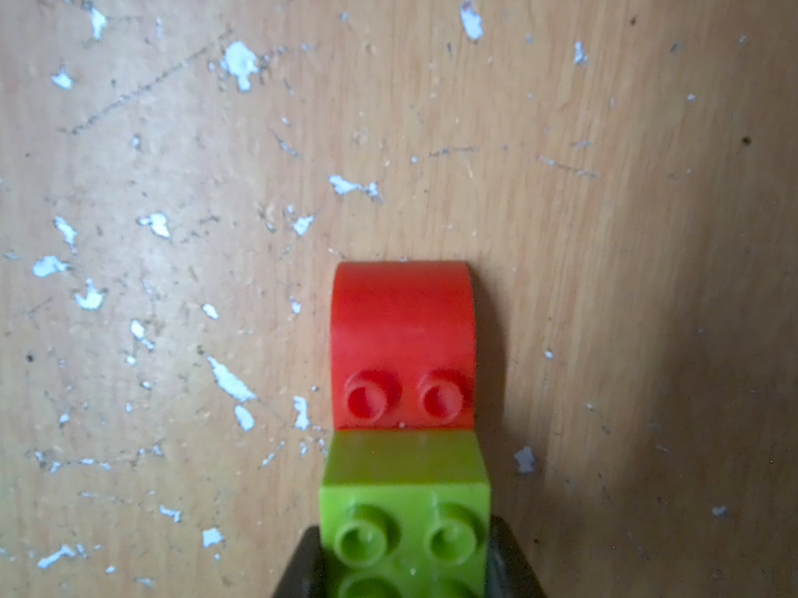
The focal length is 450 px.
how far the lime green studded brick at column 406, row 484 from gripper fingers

Roughly 23 millimetres.

